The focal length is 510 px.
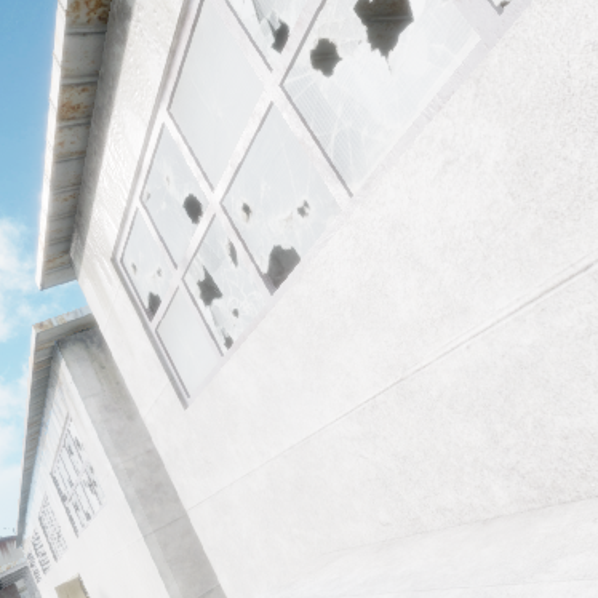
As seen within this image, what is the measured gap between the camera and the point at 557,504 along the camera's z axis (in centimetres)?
253

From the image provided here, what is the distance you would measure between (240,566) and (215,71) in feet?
18.7

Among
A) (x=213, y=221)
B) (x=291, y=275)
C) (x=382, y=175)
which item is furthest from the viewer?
(x=213, y=221)

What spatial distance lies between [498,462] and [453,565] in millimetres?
615

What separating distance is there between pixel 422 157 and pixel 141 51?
2.94 meters

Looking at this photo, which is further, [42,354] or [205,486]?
[42,354]

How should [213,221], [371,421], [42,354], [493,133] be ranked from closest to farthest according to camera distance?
[493,133], [371,421], [213,221], [42,354]

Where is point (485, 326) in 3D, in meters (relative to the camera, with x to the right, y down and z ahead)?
(0.89, 0.16, 2.64)

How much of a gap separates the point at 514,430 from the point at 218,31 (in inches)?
199

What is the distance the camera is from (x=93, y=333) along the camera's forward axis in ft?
31.9

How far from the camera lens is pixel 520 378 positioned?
255 centimetres

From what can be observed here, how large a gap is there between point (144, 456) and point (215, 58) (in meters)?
6.54

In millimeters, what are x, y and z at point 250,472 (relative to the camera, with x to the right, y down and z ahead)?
(-482, 1689, 4746)

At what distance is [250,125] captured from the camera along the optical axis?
3.73 metres

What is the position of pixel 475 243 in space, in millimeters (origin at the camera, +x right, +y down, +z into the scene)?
(814, -238, 2593)

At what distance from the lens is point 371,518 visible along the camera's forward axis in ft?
11.7

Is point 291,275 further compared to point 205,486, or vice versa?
point 205,486

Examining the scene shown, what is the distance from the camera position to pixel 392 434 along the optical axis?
128 inches

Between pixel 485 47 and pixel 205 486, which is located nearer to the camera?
pixel 485 47

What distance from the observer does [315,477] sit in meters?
3.96

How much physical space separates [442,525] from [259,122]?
9.40ft

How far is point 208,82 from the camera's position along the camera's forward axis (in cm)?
631

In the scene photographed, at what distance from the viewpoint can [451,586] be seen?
2.12 m
